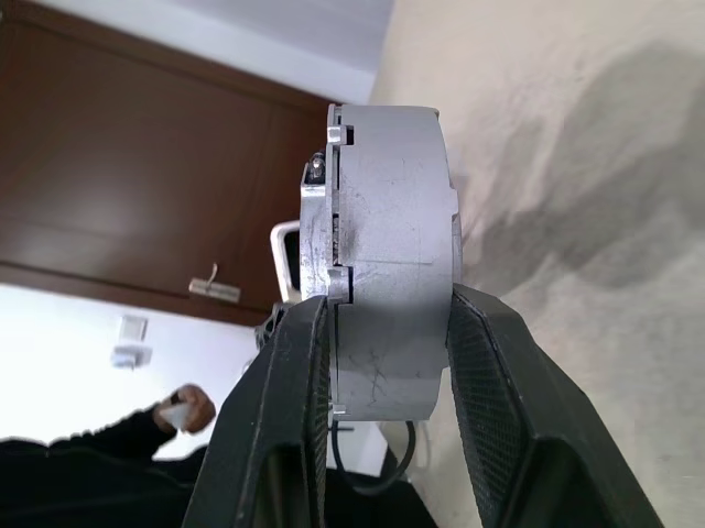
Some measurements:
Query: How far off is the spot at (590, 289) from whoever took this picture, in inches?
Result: Around 8.8 inches
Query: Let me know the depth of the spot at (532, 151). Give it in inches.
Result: Around 11.5 inches
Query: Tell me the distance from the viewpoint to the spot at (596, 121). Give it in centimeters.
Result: Around 24.3 centimeters
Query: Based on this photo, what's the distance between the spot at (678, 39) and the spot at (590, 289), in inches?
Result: Around 4.9 inches
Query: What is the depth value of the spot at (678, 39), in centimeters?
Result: Around 20.4 centimeters
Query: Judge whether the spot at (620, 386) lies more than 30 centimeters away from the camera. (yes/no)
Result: No
